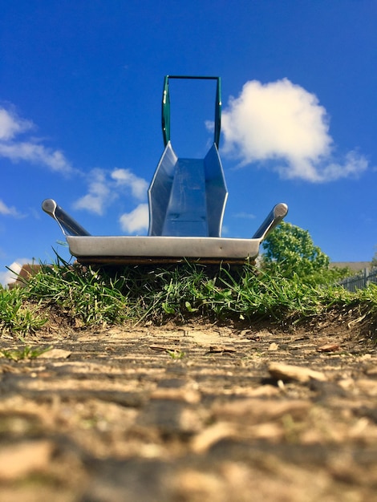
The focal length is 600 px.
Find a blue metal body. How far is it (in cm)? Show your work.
Pixel: (187, 184)
Edge pixels: (185, 236), (192, 77)
Size in the image = √((192 − 185)² + (236 − 77)²) = 159 px
Physical size ≈ 120.0 cm
Depth = focal length × physical size / size in the image = 600 × 120.0 / 159 = 452.8 cm
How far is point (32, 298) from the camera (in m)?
2.92
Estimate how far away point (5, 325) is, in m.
2.71
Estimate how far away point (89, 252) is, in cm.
292.8
